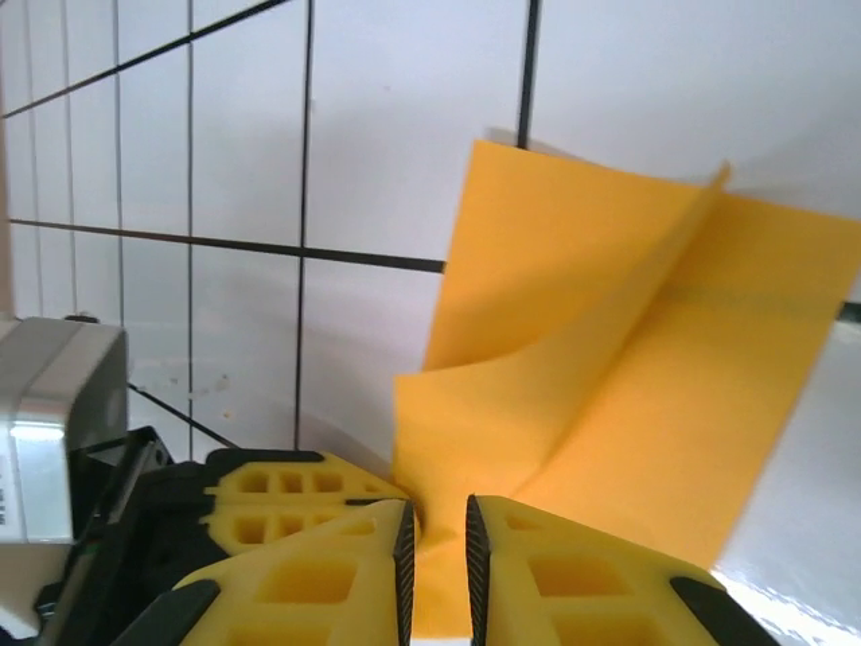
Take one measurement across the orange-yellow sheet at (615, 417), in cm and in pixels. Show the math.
True size: about 9.6 cm
Endpoints: (426, 354), (761, 466)
Size in the image = sqrt((761 - 426)^2 + (466 - 354)^2) = 353 px
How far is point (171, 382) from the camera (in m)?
0.31
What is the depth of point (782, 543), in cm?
11.2
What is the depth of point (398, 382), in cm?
16.8
